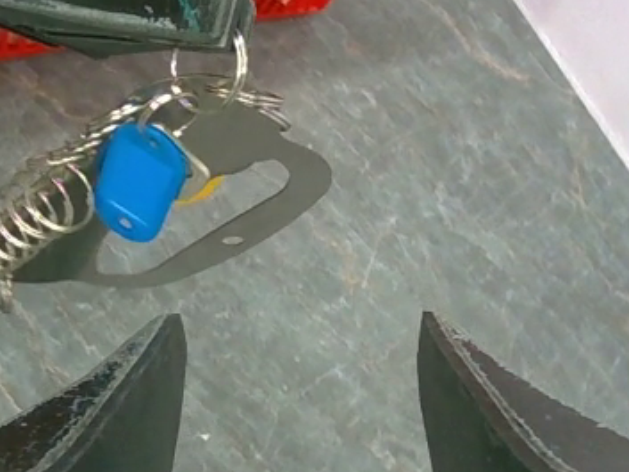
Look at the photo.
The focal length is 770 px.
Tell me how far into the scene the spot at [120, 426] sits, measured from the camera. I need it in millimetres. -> 98
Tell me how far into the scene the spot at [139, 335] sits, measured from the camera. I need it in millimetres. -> 144
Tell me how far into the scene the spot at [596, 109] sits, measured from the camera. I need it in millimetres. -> 890
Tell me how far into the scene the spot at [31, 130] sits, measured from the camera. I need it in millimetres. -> 599
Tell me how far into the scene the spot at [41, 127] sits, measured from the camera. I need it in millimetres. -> 603
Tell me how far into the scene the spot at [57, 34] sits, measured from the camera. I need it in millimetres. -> 223
